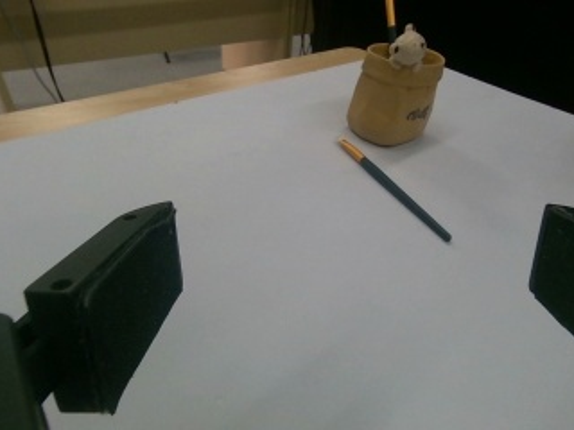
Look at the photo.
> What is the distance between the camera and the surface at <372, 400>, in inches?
The depth is 7.0 inches.
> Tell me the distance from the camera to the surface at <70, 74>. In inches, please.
I'd estimate 84.8 inches.
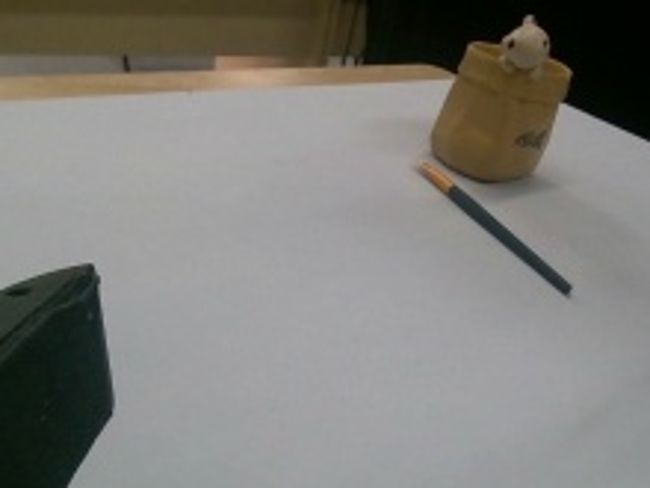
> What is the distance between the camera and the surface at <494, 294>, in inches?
The depth is 12.2 inches.
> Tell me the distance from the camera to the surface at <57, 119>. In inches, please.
I'd estimate 15.2 inches.
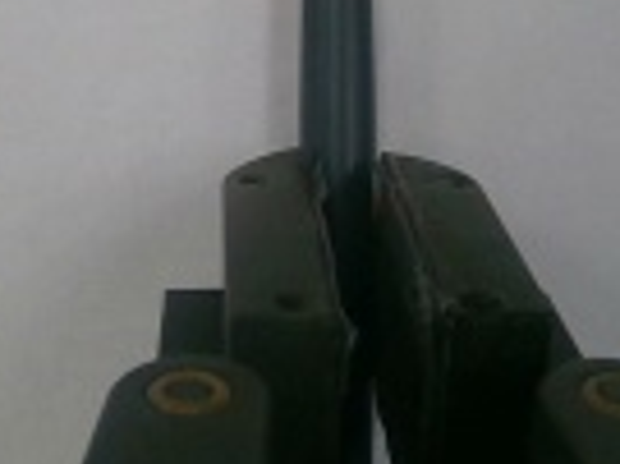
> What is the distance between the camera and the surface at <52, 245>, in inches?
The depth is 4.3 inches.
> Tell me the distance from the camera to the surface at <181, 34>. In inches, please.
I'd estimate 4.3 inches.
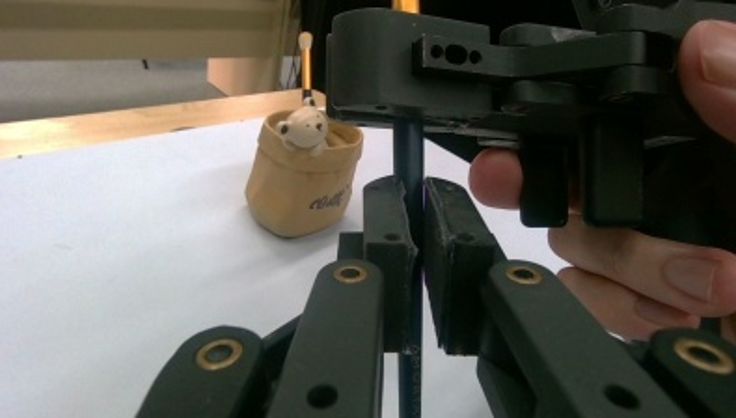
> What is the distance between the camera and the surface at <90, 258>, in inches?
The depth is 9.9 inches.
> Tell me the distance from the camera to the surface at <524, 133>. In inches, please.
I'd estimate 5.1 inches.
